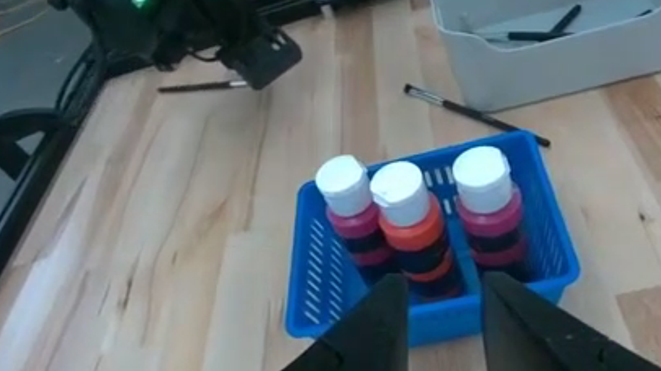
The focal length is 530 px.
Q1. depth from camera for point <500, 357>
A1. 8.5 cm

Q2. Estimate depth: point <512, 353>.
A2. 8.0 cm

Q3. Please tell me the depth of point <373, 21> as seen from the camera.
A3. 58.7 cm

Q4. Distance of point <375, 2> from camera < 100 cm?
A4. yes

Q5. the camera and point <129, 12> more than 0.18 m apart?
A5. yes

